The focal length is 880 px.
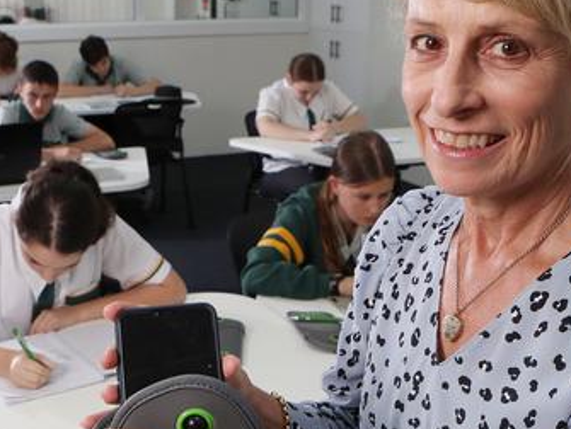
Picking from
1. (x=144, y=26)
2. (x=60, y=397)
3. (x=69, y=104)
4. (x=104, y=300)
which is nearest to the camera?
(x=60, y=397)

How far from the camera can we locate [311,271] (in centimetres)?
266

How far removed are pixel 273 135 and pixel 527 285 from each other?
4460 mm

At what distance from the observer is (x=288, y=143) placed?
16.9ft

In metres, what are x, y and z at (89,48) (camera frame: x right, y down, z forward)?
(-1.44, -1.21, 6.47)

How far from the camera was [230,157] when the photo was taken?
26.7 ft

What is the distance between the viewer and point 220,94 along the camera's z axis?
8006 millimetres

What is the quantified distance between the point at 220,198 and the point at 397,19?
586cm

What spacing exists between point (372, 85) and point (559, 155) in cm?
667

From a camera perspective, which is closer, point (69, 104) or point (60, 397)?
point (60, 397)

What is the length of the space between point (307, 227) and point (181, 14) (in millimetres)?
5626

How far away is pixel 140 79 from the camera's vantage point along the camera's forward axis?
6984mm

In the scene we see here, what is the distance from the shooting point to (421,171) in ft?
22.6

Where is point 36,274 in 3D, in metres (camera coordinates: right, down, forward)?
(-0.68, 0.17, 2.37)

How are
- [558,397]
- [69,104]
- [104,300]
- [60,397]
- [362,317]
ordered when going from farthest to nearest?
[69,104], [104,300], [60,397], [362,317], [558,397]

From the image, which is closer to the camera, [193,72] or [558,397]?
[558,397]

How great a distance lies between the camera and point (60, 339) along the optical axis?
7.32 feet

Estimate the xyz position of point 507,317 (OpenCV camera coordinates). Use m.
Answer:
(0.22, 0.10, 0.87)

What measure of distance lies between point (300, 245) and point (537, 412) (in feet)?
6.41

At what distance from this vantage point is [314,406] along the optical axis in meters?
1.11

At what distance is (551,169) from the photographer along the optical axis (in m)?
0.89

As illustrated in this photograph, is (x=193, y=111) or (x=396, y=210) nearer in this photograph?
(x=396, y=210)

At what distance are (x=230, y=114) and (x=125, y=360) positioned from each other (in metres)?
7.08
